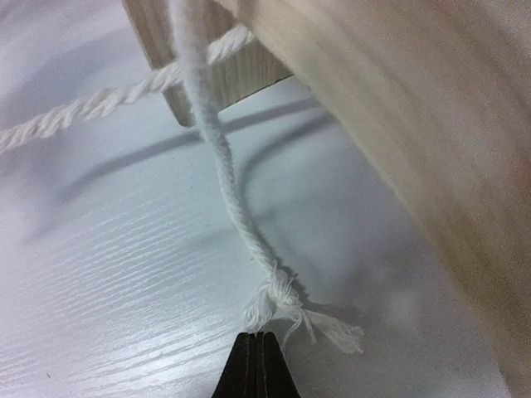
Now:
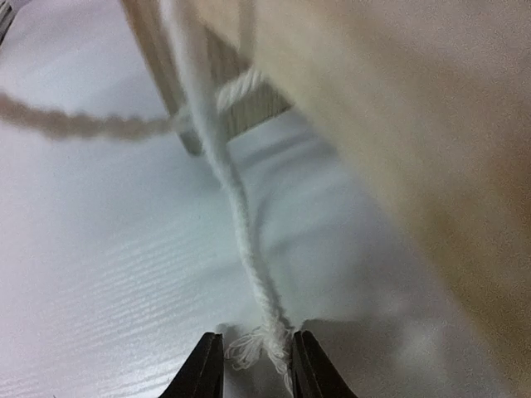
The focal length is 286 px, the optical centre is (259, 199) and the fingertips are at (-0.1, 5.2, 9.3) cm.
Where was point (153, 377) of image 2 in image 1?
[146, 352]
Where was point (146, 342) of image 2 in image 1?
[138, 316]
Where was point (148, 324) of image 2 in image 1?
[141, 298]
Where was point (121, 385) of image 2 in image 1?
[114, 361]
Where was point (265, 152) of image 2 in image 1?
[257, 118]
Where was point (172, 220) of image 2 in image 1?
[164, 189]
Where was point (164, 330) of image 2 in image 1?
[157, 303]
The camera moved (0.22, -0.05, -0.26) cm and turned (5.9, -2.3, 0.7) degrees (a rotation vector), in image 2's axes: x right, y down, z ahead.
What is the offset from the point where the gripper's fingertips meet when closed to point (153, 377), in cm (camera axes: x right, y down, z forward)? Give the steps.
Same point in image 1: (146, 352)
Lens distortion: too large to triangulate
Depth ≈ 9.1 cm
Right of the camera ≈ -4.1 cm
Down from the camera ≈ 6.9 cm
From the fingertips = (right, down, depth) - fingertips = (-4.1, 6.9, 9.1) - (-0.1, 5.2, 9.3) = (-4.0, 1.7, -0.2) cm
Between the fingers? maybe
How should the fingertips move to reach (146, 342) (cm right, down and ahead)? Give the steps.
Same point in image 1: (138, 316)
Lens distortion: too large to triangulate
Depth ≈ 9.6 cm
Right of the camera ≈ -4.4 cm
Down from the camera ≈ 5.6 cm
From the fingertips = (right, down, depth) - fingertips = (-4.4, 5.6, 9.6) - (-0.1, 5.2, 9.3) = (-4.3, 0.4, 0.3) cm
Between the fingers? maybe
